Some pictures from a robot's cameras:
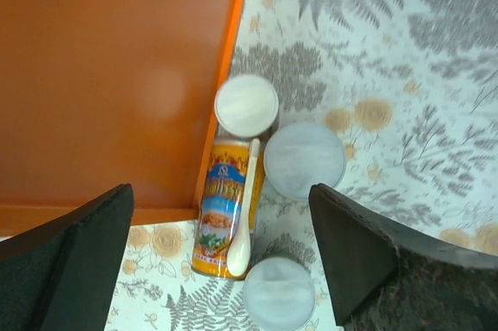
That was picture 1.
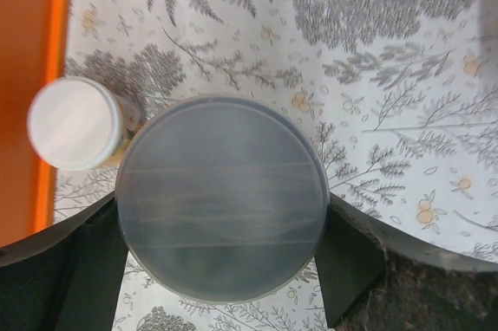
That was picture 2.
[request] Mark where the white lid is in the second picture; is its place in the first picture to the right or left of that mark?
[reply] right
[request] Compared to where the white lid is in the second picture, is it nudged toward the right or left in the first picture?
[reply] right
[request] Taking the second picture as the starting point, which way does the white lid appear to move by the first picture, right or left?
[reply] right
